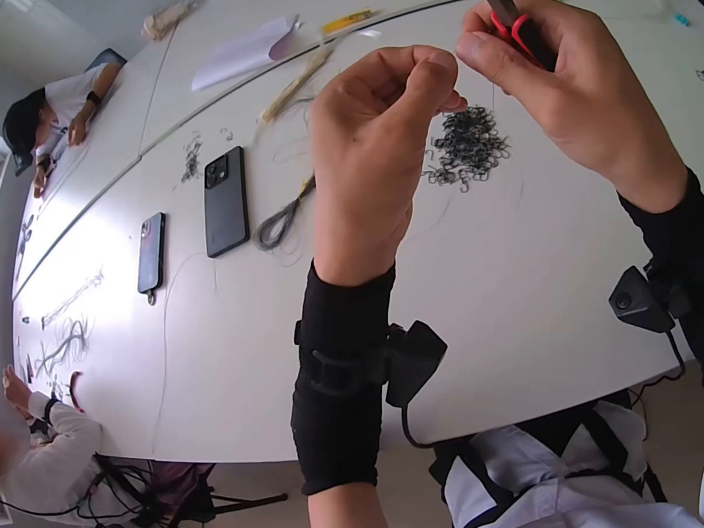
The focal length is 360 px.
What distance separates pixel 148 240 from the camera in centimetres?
55.5

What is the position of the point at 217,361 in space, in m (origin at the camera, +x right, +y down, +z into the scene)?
(-0.190, 0.130, 0.454)

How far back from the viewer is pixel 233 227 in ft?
1.549

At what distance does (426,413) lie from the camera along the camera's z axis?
0.347m

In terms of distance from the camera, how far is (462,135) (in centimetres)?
38.5

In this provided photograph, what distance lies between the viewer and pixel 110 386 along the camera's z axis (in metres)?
0.557

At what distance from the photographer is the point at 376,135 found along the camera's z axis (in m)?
0.162

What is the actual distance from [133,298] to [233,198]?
0.282 metres

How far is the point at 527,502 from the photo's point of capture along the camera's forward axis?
316 millimetres

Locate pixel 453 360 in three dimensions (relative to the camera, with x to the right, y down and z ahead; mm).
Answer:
(105, 101, 352)

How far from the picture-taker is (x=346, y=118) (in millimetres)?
172

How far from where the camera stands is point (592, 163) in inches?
5.24

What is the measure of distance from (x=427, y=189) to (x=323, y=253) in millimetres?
231

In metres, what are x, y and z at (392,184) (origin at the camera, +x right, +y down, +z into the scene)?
(0.019, -0.038, 0.165)
